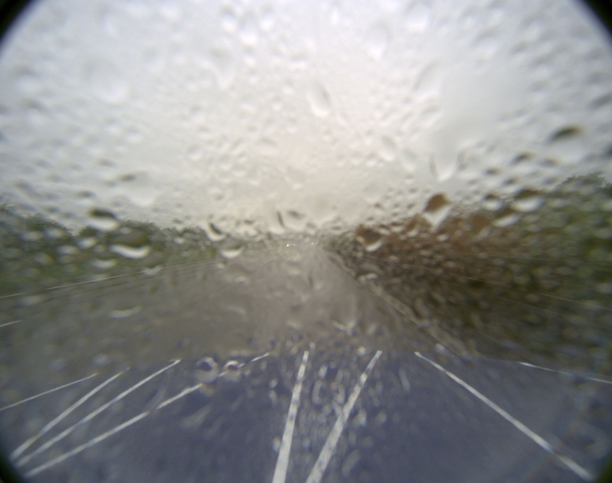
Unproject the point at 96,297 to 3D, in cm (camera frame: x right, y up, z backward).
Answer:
(-706, -181, -721)

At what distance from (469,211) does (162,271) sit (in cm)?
1581

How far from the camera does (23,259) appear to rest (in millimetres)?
13898

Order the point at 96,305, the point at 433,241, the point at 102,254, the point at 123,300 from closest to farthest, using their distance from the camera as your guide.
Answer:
the point at 433,241, the point at 96,305, the point at 123,300, the point at 102,254

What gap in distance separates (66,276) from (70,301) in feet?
28.7

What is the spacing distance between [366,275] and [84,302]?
10.2 metres

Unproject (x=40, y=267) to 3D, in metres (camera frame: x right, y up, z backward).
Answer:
(-17.25, -1.49, -13.90)

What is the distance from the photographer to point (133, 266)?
1737 centimetres

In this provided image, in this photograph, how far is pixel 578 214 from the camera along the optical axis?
280 cm

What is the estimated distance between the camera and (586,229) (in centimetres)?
289

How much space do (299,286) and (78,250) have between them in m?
21.6

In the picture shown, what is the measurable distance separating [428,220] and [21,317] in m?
11.1

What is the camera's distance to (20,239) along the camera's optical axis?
12096mm

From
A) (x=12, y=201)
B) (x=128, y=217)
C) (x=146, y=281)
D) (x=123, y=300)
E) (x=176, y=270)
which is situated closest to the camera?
(x=123, y=300)

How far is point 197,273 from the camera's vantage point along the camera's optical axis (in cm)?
1232

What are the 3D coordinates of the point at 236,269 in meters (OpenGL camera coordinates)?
(-4.46, -1.61, -13.58)

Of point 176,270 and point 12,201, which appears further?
point 12,201

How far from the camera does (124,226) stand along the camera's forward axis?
23295mm

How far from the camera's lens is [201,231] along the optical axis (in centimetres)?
3873

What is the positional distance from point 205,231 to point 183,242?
7794 millimetres

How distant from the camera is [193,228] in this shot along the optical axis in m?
37.1

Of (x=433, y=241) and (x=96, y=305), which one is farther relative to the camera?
(x=96, y=305)

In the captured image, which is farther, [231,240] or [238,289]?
[231,240]
